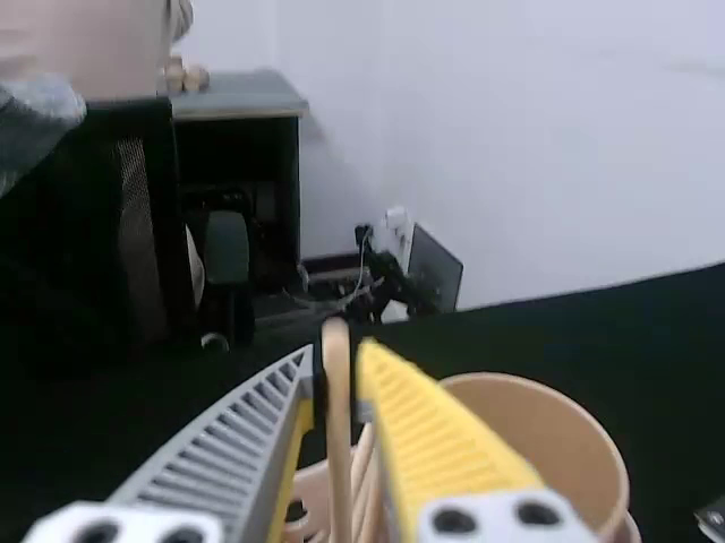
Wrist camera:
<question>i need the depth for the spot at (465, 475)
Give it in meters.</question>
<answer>Looks like 0.086 m.</answer>
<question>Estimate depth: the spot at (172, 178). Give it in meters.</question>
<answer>Approximately 0.504 m.</answer>
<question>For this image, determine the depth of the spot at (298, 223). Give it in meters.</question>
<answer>Looks like 1.500 m.</answer>
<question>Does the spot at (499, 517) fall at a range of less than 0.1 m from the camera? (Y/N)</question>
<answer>Y</answer>
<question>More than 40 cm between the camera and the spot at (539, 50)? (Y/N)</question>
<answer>Y</answer>
